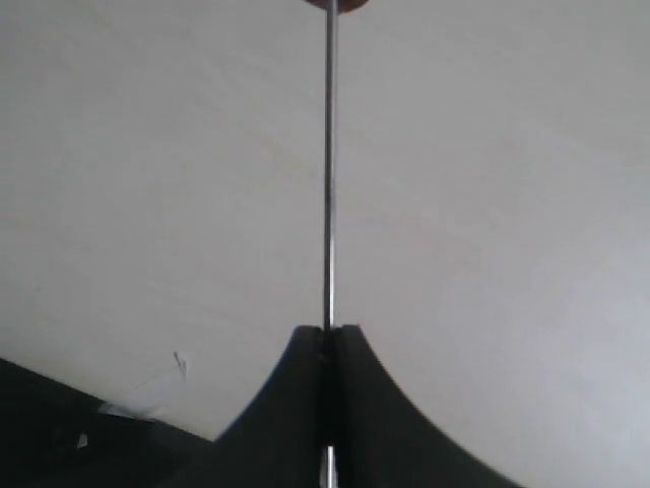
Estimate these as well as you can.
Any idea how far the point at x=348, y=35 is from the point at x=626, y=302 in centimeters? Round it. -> 24 cm
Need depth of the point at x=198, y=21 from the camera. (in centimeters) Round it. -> 27 cm
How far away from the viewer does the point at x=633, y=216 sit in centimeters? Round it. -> 31 cm
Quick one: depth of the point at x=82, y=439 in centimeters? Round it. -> 29 cm
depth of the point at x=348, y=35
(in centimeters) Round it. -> 28 cm
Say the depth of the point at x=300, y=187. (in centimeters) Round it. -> 29 cm
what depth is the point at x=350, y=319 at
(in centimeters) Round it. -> 30 cm
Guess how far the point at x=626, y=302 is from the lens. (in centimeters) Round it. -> 32 cm
